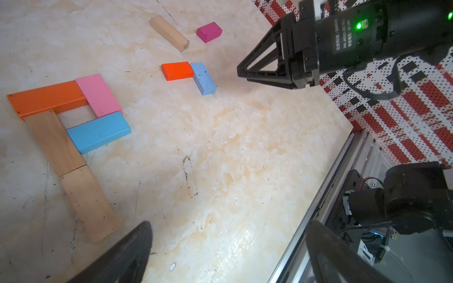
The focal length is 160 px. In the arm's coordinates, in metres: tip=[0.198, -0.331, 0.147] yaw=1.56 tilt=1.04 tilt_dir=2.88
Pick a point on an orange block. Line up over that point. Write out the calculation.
Orange block: pixel (46, 98)
Where the gripper would land: (187, 234)
Error right in the image ≈ -0.184 m
Error up in the image ≈ 0.128 m
Image right, in the arm's axes = (cos(yaw), sin(yaw)) = (cos(1.56), sin(1.56)) = (0.011, 1.000)
Image up, in the arm's axes = (-sin(yaw), cos(yaw)) = (-1.000, 0.011)
Move = error right * image right + error up * image up = -0.184 * (0.011, 1.000) + 0.128 * (-1.000, 0.011) = (-0.130, -0.183) m
New position = tip + move = (0.198, -0.331) + (-0.130, -0.183) = (0.068, -0.514) m
Distance to move = sqrt((-0.130)^2 + (-0.183)^2) = 0.224 m
Lined up already (within 0.02 m)? 0.224 >= 0.02, so no
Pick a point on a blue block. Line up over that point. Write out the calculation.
Blue block: pixel (98, 133)
Where the gripper would land: (187, 234)
Error right in the image ≈ -0.125 m
Error up in the image ≈ 0.099 m
Image right, in the arm's axes = (cos(yaw), sin(yaw)) = (cos(1.56), sin(1.56)) = (0.011, 1.000)
Image up, in the arm's axes = (-sin(yaw), cos(yaw)) = (-1.000, 0.011)
Move = error right * image right + error up * image up = -0.125 * (0.011, 1.000) + 0.099 * (-1.000, 0.011) = (-0.100, -0.124) m
New position = tip + move = (0.198, -0.331) + (-0.100, -0.124) = (0.098, -0.455) m
Distance to move = sqrt((-0.100)^2 + (-0.124)^2) = 0.159 m
Lined up already (within 0.02 m)? 0.159 >= 0.02, so no
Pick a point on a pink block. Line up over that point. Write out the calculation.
Pink block: pixel (98, 95)
Where the gripper would land: (187, 234)
Error right in the image ≈ -0.141 m
Error up in the image ≈ 0.148 m
Image right, in the arm's axes = (cos(yaw), sin(yaw)) = (cos(1.56), sin(1.56)) = (0.011, 1.000)
Image up, in the arm's axes = (-sin(yaw), cos(yaw)) = (-1.000, 0.011)
Move = error right * image right + error up * image up = -0.141 * (0.011, 1.000) + 0.148 * (-1.000, 0.011) = (-0.150, -0.139) m
New position = tip + move = (0.198, -0.331) + (-0.150, -0.139) = (0.048, -0.470) m
Distance to move = sqrt((-0.150)^2 + (-0.139)^2) = 0.205 m
Lined up already (within 0.02 m)? 0.205 >= 0.02, so no
